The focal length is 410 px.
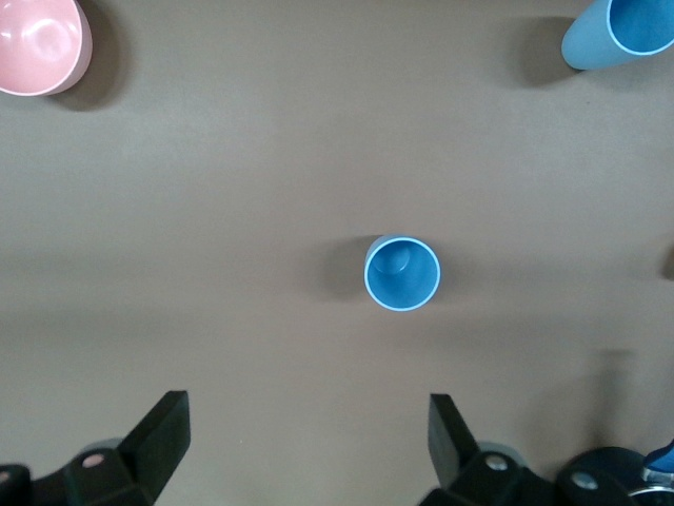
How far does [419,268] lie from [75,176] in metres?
0.443

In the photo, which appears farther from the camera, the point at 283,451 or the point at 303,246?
the point at 283,451

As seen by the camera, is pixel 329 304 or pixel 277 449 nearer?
pixel 329 304

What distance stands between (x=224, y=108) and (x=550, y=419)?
60.4 cm

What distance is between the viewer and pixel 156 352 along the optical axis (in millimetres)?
556

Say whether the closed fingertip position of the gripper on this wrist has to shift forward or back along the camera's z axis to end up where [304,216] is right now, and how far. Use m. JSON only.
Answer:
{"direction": "forward", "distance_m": 0.353}

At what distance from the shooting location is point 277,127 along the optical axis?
0.496 metres

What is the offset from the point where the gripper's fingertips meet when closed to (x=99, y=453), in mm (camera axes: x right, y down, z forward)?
(-54, -6, -56)

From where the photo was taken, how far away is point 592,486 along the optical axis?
92 millimetres

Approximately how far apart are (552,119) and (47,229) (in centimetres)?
65.1

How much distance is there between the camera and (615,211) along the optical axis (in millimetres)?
512

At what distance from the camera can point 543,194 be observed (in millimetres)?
509

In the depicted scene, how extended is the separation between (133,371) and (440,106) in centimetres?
53.7

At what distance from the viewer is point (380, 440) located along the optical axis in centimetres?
58.0

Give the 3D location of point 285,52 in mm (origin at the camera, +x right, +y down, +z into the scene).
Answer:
(-64, -239, 479)

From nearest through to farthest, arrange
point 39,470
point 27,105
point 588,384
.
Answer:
point 27,105 → point 588,384 → point 39,470

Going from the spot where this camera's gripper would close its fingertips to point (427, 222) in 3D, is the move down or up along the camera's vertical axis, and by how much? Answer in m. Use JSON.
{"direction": "up", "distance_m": 0.100}

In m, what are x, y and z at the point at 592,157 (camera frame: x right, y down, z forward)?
(0.312, -0.120, 0.499)

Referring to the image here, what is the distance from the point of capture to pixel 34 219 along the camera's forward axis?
52.1cm

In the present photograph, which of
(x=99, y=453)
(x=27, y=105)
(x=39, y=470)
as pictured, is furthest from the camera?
(x=39, y=470)

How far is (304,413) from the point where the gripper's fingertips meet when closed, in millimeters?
442

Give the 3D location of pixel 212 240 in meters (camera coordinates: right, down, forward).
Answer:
(-0.164, -0.018, 0.524)

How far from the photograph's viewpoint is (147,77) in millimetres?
486

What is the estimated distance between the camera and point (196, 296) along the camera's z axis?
54.0 cm

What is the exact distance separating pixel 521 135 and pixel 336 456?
0.502 metres

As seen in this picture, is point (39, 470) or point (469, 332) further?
point (39, 470)

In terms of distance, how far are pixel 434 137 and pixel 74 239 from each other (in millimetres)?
478
